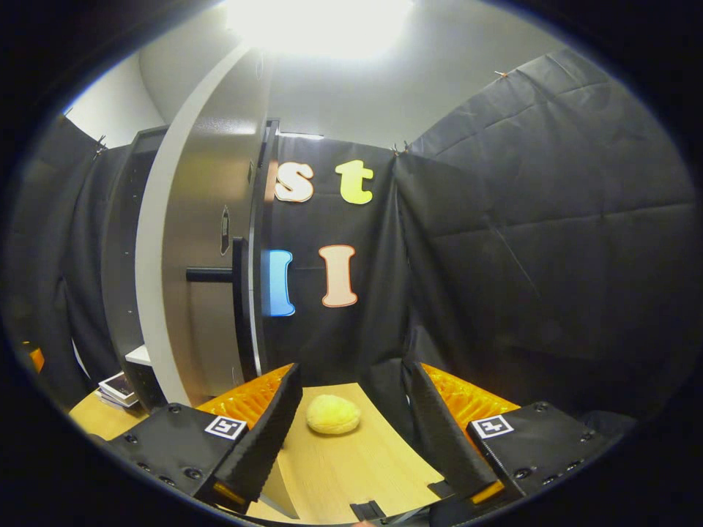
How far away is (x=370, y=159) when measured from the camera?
1.118m

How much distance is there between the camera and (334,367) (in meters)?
0.956

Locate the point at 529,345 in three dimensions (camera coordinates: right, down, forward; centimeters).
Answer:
(46.1, 23.9, 44.0)

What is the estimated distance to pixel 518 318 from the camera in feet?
1.588

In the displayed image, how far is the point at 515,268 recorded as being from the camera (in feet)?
1.645

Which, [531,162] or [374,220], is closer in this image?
[531,162]

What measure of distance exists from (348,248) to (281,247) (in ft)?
0.950

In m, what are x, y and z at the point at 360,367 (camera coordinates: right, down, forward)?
(0.042, 0.550, 0.998)

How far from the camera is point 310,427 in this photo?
512 mm

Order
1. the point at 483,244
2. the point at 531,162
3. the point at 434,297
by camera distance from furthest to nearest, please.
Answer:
the point at 434,297
the point at 483,244
the point at 531,162

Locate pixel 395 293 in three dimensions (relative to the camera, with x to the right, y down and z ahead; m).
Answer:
(0.197, 0.153, 1.018)

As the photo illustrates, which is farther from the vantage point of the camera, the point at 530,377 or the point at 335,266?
the point at 335,266

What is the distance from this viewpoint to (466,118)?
60.2cm

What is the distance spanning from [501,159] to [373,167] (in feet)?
2.357

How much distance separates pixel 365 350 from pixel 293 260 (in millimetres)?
560

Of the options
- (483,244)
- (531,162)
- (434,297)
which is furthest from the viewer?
(434,297)

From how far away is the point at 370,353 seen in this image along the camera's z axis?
39.06 inches

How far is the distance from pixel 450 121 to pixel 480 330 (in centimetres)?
85.3

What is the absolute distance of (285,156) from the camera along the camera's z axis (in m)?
1.007

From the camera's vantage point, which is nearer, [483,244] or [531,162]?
[531,162]

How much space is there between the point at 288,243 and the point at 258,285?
1.909 feet

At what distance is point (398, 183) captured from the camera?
1062mm

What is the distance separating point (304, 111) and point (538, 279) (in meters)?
1.471
